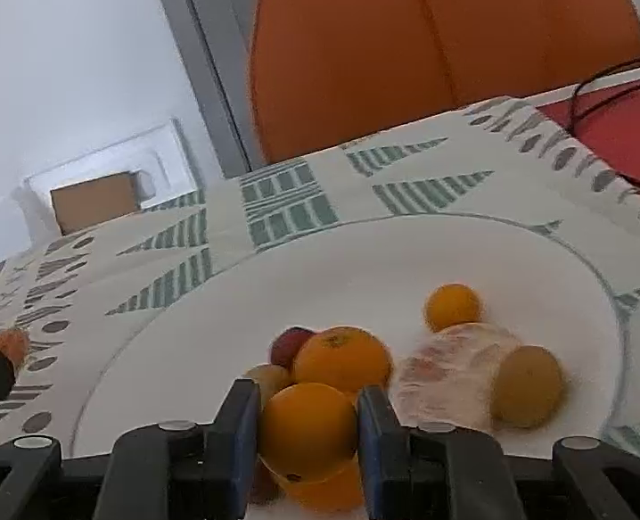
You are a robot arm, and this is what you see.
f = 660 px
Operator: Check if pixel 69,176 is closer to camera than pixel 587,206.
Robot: nope
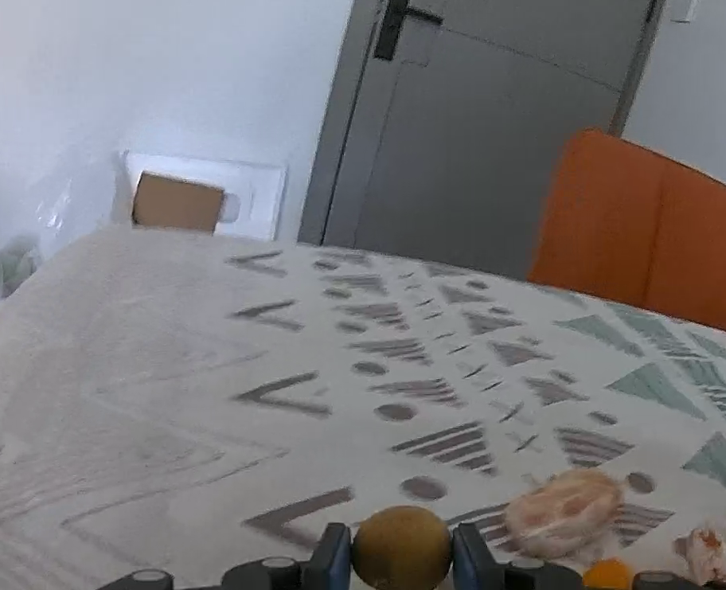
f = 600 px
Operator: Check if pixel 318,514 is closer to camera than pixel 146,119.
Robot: yep
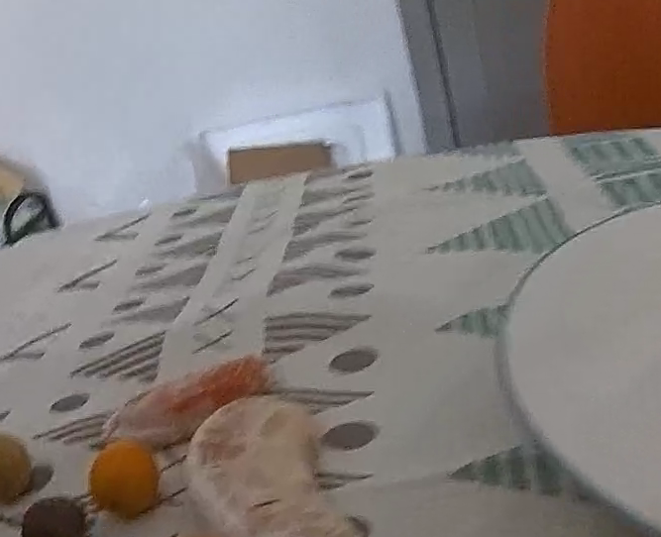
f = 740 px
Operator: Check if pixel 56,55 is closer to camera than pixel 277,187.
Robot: nope
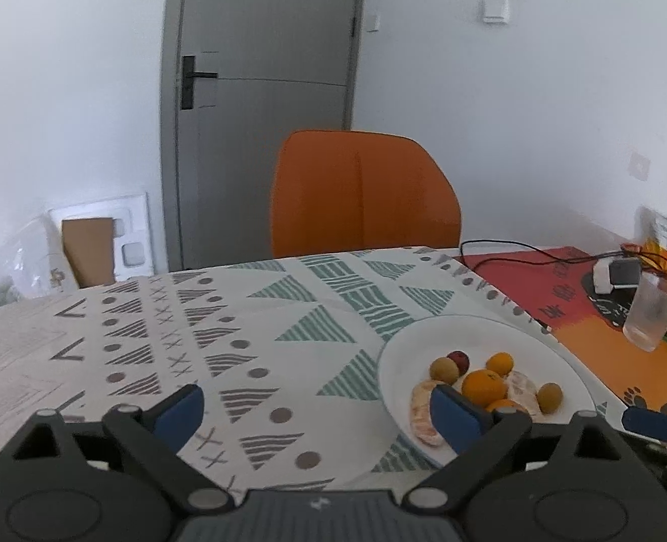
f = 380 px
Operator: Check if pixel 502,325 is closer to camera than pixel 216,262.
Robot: yep
